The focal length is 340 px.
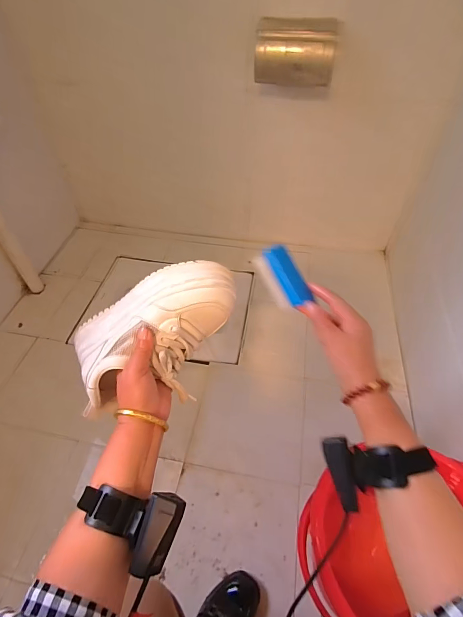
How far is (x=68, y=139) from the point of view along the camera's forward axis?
1275mm

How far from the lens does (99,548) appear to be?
31.6cm

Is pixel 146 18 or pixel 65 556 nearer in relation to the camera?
pixel 65 556

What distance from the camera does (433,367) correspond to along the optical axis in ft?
2.977

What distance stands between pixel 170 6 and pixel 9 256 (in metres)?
1.069

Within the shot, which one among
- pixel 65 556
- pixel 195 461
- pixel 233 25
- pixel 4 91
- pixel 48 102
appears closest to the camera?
pixel 65 556

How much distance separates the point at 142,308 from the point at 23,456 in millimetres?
877

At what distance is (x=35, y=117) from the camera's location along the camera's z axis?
45.31 inches

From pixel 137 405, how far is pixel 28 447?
34.20 inches

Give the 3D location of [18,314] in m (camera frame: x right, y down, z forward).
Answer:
(-0.768, 0.020, 1.218)

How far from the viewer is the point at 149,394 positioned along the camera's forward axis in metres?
0.387

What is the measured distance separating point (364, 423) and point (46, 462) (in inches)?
39.77

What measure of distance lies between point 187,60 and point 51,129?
0.598 m

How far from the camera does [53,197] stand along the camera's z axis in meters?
1.328

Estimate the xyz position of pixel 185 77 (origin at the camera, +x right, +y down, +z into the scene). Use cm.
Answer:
(-18.9, -94.1, 138.0)

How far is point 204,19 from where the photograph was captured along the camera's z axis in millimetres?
1284

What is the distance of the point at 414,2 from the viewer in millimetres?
1193

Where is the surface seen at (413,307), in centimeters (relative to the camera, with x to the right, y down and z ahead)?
(57.6, -0.4, 107.4)

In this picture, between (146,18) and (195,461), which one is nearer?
(195,461)

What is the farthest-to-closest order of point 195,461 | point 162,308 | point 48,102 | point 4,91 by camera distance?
point 48,102, point 4,91, point 195,461, point 162,308

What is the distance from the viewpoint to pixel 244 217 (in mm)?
1708

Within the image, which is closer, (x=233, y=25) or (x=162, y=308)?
(x=162, y=308)

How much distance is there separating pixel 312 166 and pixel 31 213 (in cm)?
120.1
